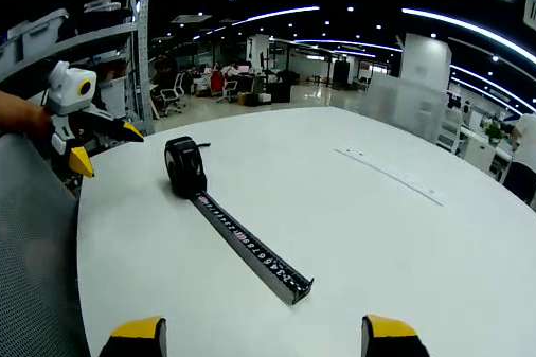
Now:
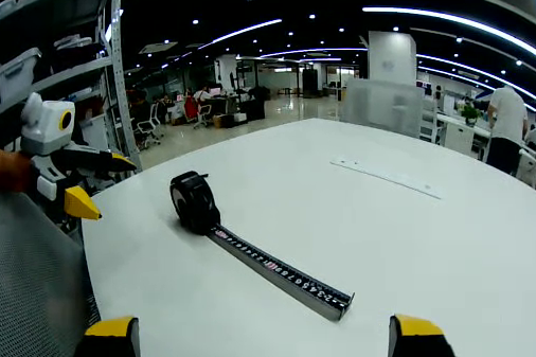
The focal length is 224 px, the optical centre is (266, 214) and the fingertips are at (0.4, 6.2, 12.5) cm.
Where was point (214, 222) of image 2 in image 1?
[199, 188]
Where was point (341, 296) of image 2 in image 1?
[300, 280]
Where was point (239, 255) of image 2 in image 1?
[215, 222]
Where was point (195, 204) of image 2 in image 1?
[183, 168]
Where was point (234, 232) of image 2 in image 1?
[216, 199]
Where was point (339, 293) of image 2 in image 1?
[299, 276]
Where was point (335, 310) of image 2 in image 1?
[290, 293]
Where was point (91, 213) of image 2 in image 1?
[87, 172]
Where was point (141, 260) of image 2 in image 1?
[125, 215]
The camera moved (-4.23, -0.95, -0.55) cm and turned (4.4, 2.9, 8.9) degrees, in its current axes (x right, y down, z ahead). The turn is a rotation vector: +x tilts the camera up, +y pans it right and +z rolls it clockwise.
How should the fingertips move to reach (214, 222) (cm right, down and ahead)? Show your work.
Match in image 1: (199, 188)
Lens distortion: small
Corrected for the turn = (199, 188) rotated by (-4.4, -2.9, -8.9) degrees = (185, 217)
Shift in x = 185 − 214 = -29 px
Pixels from centre = 185 − 266 = -81 px
Depth = (focal length × move right − pixels from centre × move ahead) / shift = (224 × (-4.23) − (-81) × (-0.55)) / (-29) = (-947.52 − 44.55) / (-29) = -992.07 / (-29) = 34.2 cm
Right of the camera = (x − centre x) × depth / focal length = (214 − 266) × 34.2 / 224 = -7.9 cm
Down from the camera = (y − centre y) × depth / focal length = (222 − 214) × 34.2 / 224 = 1.2 cm
Offset = (right, down, depth) − fingertips = (-7.9, 1.2, 34.2) − (0.4, 6.2, 12.5) = (-8.3, -5.0, 21.7) cm
If I closed now, would that point be between the fingertips? no
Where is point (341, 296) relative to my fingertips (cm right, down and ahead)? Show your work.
Match in image 1: (300, 280)
Lens distortion: too large to triangulate
Depth ≈ 20.8 cm
Right of the camera ≈ 7.7 cm
Down from the camera ≈ 8.4 cm
Offset = (right, down, depth) − fingertips = (7.7, 8.4, 20.8) − (0.4, 6.2, 12.5) = (7.3, 2.2, 8.3) cm
If I closed now, would that point be between the fingertips? no
